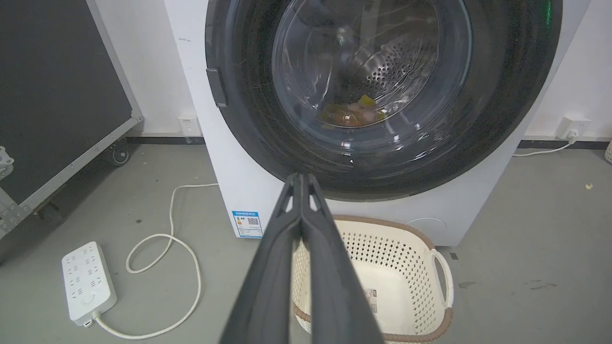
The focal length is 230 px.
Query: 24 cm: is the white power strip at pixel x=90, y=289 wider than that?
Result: No.
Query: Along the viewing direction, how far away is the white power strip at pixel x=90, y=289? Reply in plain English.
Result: From the look of it, the white power strip at pixel x=90, y=289 is 56.4 cm from the camera.
